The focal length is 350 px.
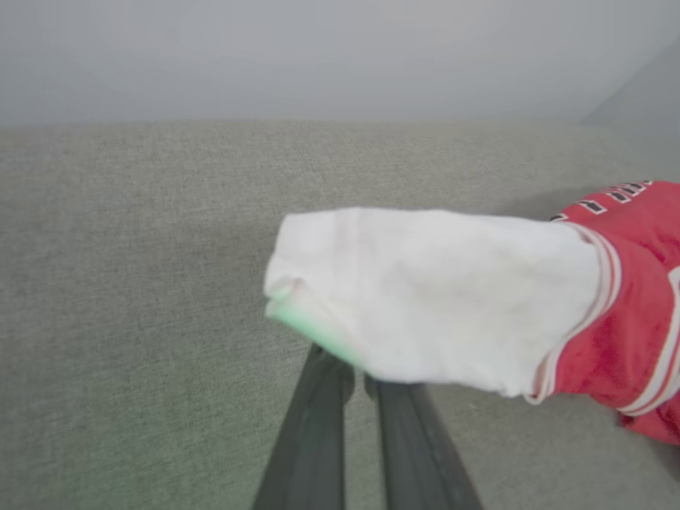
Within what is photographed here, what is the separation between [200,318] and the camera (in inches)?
7.46

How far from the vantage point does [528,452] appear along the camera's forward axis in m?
0.193

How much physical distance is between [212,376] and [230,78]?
0.259m

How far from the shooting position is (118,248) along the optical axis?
197 millimetres

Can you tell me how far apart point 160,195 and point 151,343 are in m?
0.089

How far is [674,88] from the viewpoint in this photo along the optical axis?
0.442m

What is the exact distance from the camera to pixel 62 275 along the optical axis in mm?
185

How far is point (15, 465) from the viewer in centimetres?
14.8

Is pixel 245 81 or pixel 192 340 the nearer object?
pixel 192 340

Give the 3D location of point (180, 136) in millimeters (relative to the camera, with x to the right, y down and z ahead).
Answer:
(-107, -80, 239)

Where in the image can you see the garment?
(615, 311)

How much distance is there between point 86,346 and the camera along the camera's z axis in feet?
0.569

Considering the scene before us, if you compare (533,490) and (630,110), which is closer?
(533,490)

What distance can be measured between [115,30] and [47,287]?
19.7cm

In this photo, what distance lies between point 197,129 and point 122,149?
48mm

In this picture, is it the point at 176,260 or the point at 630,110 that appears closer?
the point at 176,260

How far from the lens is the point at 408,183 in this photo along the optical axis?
10.47 inches

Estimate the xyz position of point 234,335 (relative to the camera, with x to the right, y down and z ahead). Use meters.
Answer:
(-0.055, 0.042, 0.189)
